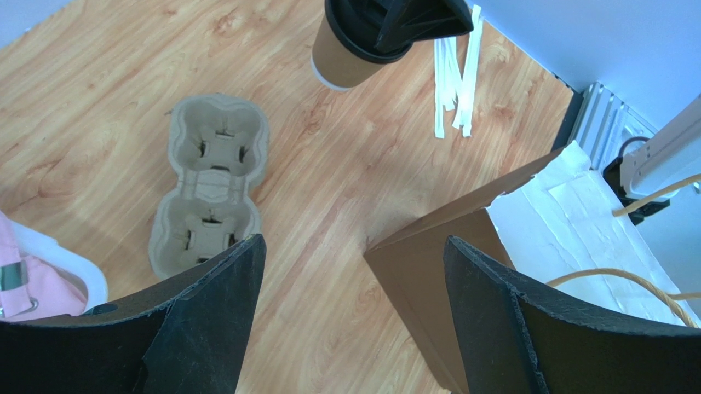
[INFO] distance from camera to pixel column 458, row 128: 593 mm
[INFO] point-to-point distance pixel column 458, row 128–pixel column 447, row 161: 66 mm
[INFO] camera-nearest of pixel column 259, row 271 and pixel column 396, row 171: pixel column 259, row 271
[INFO] closest to lens, pixel column 540, row 22 or pixel column 300, row 138: pixel column 300, row 138
[INFO] farther one between pixel column 566, row 135 and pixel column 447, row 161: pixel column 566, row 135
